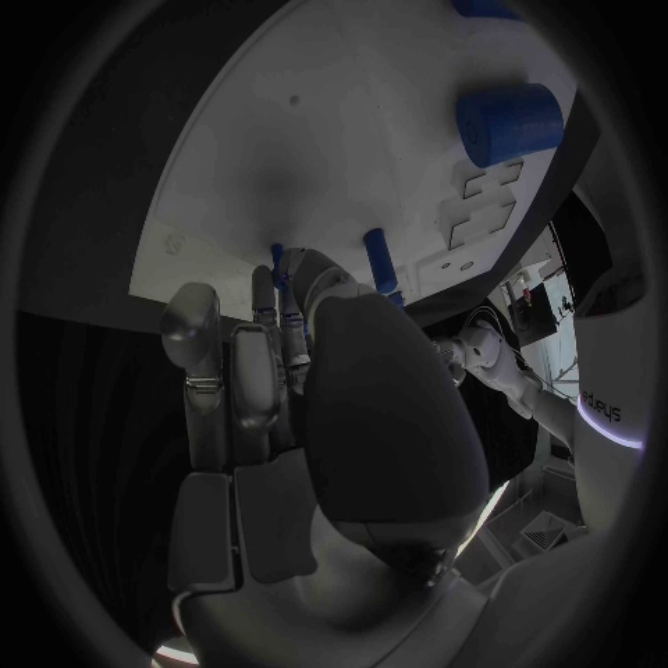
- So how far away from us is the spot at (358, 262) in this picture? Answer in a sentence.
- The photo places the spot at (358, 262) at a depth of 0.163 metres.
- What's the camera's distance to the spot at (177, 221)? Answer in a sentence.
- Looking through the camera, the spot at (177, 221) is about 0.073 metres away.
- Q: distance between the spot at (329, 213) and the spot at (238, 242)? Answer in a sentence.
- A string stretched from the spot at (329, 213) to the spot at (238, 242) would measure 0.058 metres.
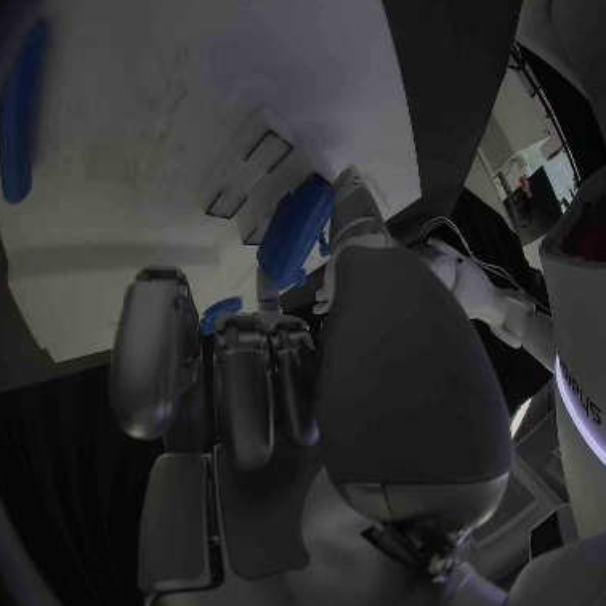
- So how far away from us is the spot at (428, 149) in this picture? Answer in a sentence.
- The photo places the spot at (428, 149) at a depth of 0.174 metres.
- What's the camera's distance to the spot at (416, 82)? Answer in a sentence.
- Looking through the camera, the spot at (416, 82) is about 0.095 metres away.
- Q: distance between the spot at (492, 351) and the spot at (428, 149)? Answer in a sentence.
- A string stretched from the spot at (492, 351) to the spot at (428, 149) would measure 1.241 metres.
